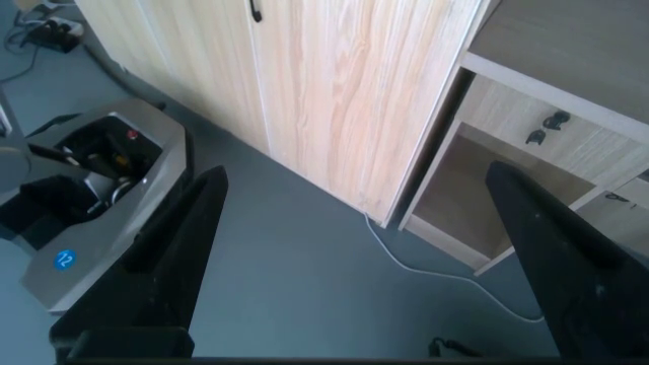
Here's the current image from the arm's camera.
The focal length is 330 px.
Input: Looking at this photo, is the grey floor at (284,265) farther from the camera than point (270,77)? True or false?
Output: true
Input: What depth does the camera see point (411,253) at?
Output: approximately 110.2 centimeters
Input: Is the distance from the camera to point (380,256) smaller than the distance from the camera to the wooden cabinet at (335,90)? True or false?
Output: false
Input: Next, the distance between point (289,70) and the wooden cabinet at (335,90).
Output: approximately 12.0 centimeters
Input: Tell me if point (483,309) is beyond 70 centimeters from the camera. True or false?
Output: true
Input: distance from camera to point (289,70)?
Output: approximately 76.4 centimeters
